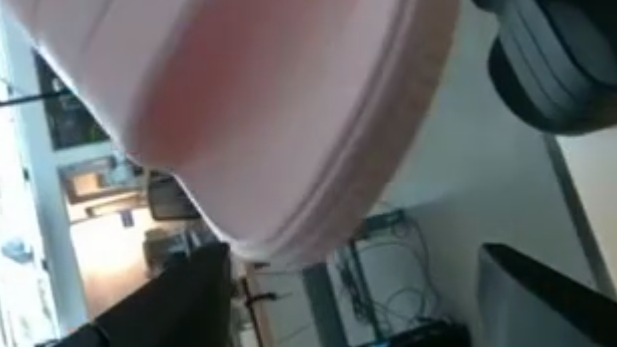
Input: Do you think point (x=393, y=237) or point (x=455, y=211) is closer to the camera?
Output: point (x=455, y=211)
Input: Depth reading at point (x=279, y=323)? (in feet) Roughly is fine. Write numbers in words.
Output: eleven feet
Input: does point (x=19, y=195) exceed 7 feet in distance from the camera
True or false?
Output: true
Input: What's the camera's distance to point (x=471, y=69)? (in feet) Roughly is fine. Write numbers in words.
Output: eight feet
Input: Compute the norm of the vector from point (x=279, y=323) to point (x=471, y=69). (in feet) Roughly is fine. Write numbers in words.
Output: five feet
